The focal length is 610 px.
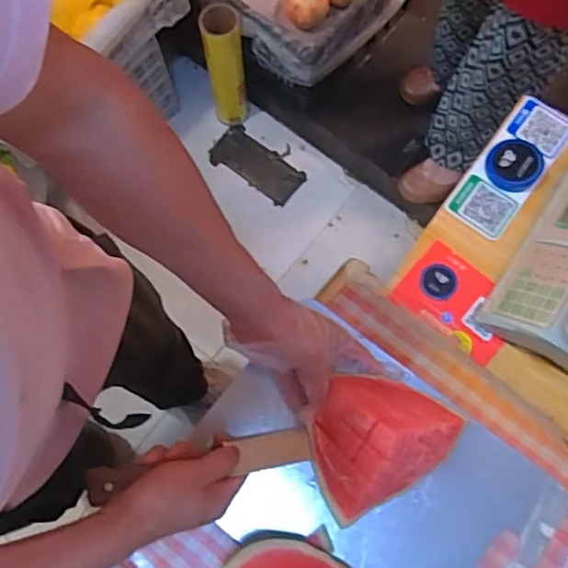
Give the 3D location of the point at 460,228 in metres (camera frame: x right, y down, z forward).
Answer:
(0.247, -0.078, 0.852)

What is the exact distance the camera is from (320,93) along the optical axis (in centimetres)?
160.6

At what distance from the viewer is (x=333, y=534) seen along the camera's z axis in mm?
586

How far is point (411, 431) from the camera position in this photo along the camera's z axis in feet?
1.715

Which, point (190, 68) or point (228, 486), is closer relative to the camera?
point (228, 486)

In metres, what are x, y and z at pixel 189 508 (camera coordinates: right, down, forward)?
(-0.076, 0.182, 0.492)

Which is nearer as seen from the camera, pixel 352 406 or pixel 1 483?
pixel 1 483

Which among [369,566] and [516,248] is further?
[516,248]

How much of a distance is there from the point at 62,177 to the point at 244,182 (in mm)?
1212

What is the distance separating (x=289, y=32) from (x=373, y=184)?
45.3cm

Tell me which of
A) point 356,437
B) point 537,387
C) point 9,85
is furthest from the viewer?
point 537,387

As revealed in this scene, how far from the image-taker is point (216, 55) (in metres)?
1.368

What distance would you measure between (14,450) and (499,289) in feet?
2.007

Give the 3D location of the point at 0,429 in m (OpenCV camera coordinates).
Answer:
(-0.191, 0.098, 0.410)

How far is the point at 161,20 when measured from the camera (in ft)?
4.274

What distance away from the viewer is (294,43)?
4.193ft

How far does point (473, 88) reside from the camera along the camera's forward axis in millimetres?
1126

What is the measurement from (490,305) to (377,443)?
0.349m

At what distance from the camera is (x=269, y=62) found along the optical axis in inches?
53.77

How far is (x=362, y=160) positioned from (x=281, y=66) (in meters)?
0.346

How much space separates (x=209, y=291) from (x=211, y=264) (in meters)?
0.051

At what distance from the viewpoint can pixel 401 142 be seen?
1.542 metres

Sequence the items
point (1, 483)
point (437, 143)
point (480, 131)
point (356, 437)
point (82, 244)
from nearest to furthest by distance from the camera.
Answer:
point (1, 483) < point (356, 437) < point (82, 244) < point (480, 131) < point (437, 143)
